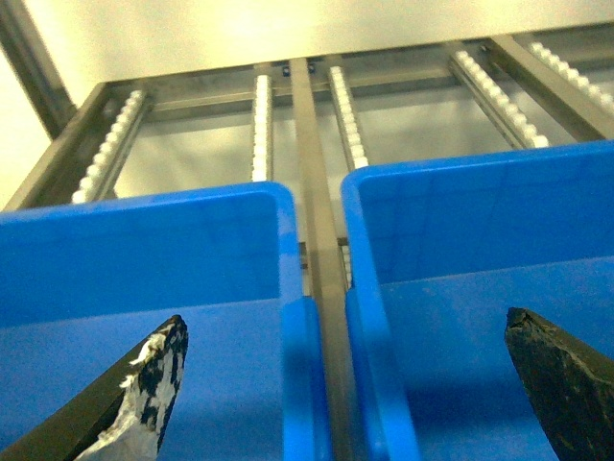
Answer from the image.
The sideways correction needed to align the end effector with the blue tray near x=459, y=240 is 13.6 cm right.
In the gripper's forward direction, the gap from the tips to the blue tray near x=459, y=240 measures 26.6 cm.
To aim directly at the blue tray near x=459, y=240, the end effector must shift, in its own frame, down.
